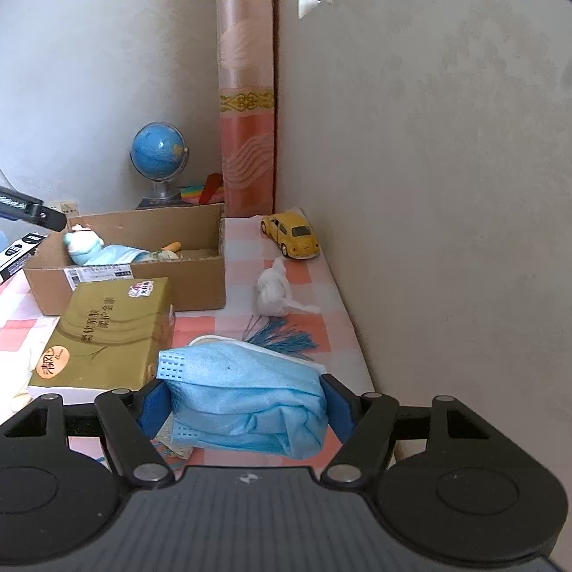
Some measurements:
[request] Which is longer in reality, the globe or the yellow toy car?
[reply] The globe
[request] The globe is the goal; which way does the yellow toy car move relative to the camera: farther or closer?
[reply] Farther
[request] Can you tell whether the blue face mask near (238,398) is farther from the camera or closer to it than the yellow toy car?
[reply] Closer
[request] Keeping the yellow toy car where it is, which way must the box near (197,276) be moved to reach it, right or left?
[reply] Right
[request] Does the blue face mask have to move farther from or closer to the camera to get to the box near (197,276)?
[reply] Farther
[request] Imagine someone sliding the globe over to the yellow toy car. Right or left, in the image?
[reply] Right
